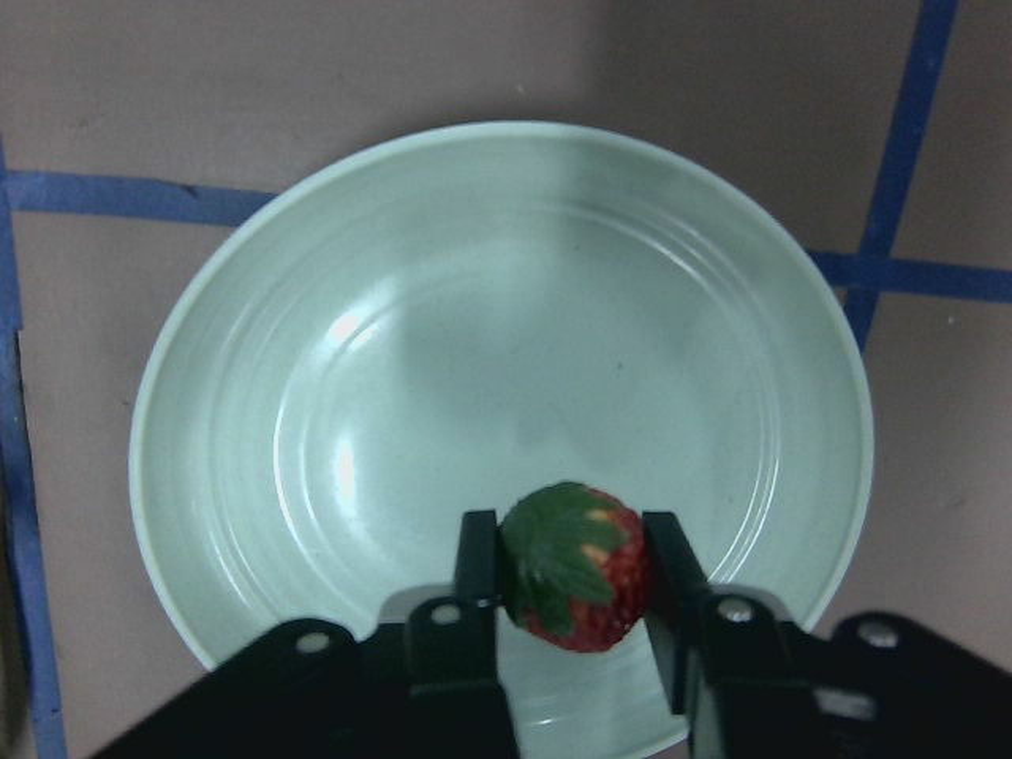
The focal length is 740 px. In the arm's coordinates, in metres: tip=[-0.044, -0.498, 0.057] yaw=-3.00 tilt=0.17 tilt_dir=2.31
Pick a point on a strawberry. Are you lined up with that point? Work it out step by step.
Strawberry: pixel (574, 573)
Where the gripper would land: (571, 556)
Gap right in the picture ≈ -0.003 m
Gap up in the picture ≈ 0.013 m, after correcting for the viewing angle (in raw pixels, the point is below the landing spot)
Picture right, in the arm's axes = (cos(yaw), sin(yaw)) = (cos(-3.00), sin(-3.00)) = (-0.990, -0.141)
Picture up, in the arm's axes = (-sin(yaw), cos(yaw)) = (0.141, -0.990)
Move = gap right · picture right + gap up · picture up = -0.003 · (-0.990, -0.141) + 0.013 · (0.141, -0.990) = (0.005, -0.012) m
New position = tip + move = (-0.044, -0.498) + (0.005, -0.012) = (-0.039, -0.510) m
Length of the move = √(0.005² + (-0.012)²) = 0.013 m
Lined up (within 0.02 m)? 0.013 < 0.02, so yes
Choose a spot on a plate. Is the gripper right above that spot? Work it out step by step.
Plate: pixel (479, 315)
Where the gripper would land: (571, 556)
Gap right in the picture ≈ -0.017 m
Gap up in the picture ≈ 0.040 m
Picture right, in the arm's axes = (cos(yaw), sin(yaw)) = (cos(-3.00), sin(-3.00)) = (-0.990, -0.141)
Picture up, in the arm's axes = (-sin(yaw), cos(yaw)) = (0.141, -0.990)
Move = gap right · picture right + gap up · picture up = -0.017 · (-0.990, -0.141) + 0.040 · (0.141, -0.990) = (0.022, -0.037) m
New position = tip + move = (-0.044, -0.498) + (0.022, -0.037) = (-0.022, -0.535) m
Length of the move = √(0.022² + (-0.037)²) = 0.043 m
Lined up (within 0.02 m)? 0.043 ≥ 0.02, so no
